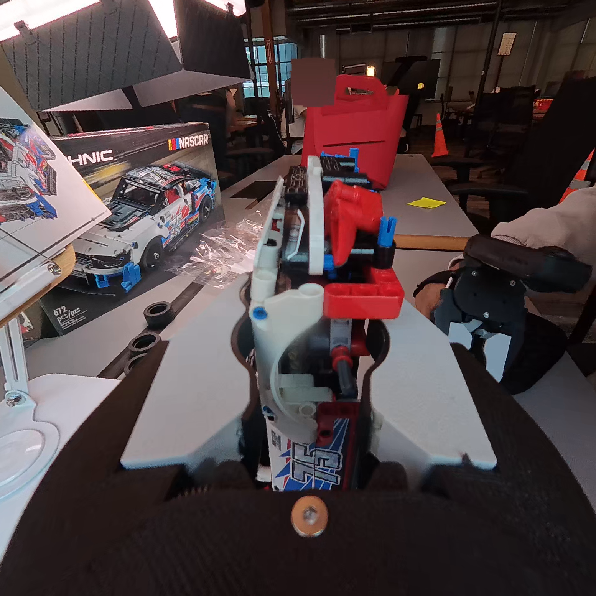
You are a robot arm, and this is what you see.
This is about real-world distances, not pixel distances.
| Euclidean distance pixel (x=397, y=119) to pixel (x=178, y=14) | 76.8 cm. |
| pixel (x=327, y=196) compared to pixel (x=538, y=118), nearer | Pixel (x=327, y=196). |
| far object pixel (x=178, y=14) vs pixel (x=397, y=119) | Pixel (x=397, y=119). |
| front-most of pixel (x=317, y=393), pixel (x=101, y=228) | Pixel (x=317, y=393). |
